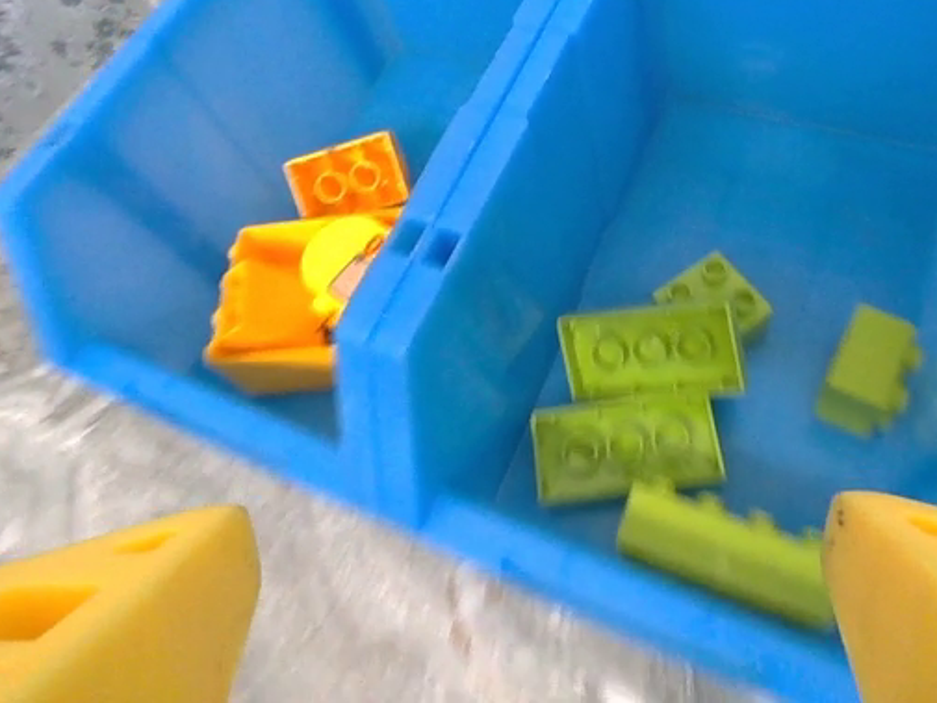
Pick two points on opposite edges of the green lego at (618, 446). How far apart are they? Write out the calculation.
Physical span ≈ 6.3 cm
Edges: (535, 458), (715, 433)
Apparent span = √((715 - 535)² + (458 - 433)²) = 182 px
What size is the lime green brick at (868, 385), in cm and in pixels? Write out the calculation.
Physical span ≈ 4.3 cm
Edges: (850, 430), (896, 317)
Apparent span = √((896 - 850)² + (430 - 317)²) = 122 px
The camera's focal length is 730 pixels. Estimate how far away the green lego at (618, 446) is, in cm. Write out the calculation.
Depth = focal length × physical span / apparent span = 730 × 6.3 / 182 = 25.3 cm
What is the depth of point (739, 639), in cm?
18.1
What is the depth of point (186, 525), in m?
0.08
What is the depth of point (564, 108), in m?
0.23
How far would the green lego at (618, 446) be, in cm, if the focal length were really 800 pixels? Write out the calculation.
Depth = focal length × physical span / apparent span = 800 × 6.3 / 182 = 27.7 cm
